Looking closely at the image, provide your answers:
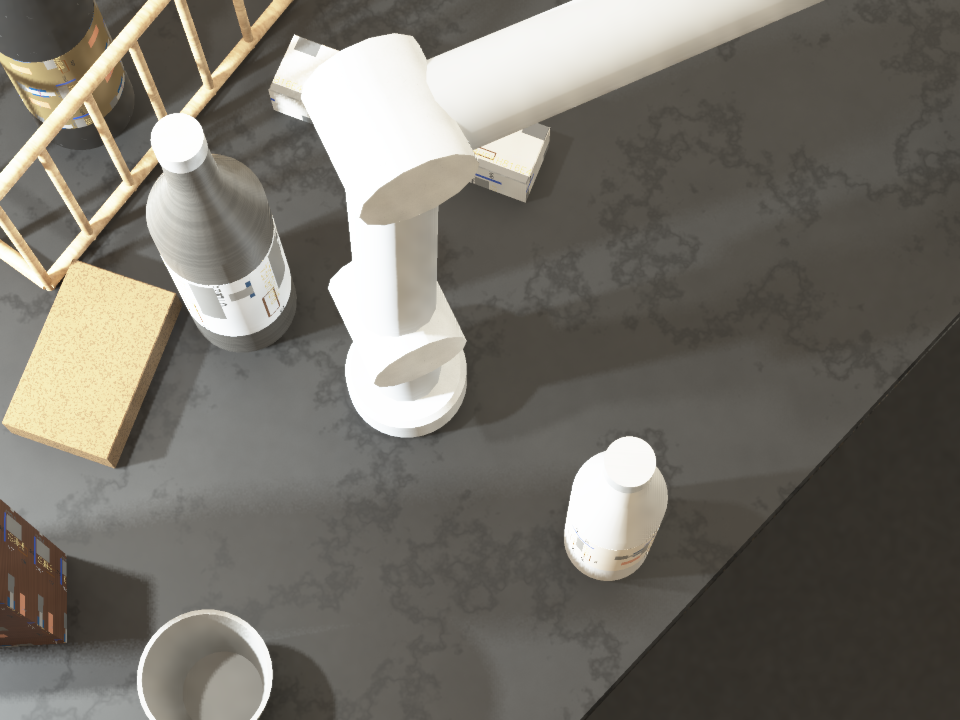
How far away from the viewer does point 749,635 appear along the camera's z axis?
6.595ft

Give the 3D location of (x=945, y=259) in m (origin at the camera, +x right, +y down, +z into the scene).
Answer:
(0.336, -0.073, 1.371)

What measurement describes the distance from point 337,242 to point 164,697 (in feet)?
1.149

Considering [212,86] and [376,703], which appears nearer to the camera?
[376,703]

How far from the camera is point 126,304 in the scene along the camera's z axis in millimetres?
1335

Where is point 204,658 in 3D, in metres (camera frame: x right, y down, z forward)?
(-0.187, 0.203, 1.290)

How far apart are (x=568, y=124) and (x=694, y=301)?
0.164 meters

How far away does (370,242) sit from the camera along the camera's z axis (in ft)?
3.332

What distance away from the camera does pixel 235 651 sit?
1.287 meters

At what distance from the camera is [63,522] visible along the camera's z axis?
1.321 metres

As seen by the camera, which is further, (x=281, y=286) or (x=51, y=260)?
(x=51, y=260)

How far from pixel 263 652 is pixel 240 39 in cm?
47.9

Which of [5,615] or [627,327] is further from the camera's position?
[627,327]

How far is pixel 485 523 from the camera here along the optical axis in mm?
1319

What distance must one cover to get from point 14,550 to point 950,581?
3.847 feet

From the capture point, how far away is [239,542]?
1.316 metres

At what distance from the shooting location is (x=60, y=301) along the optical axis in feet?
4.382
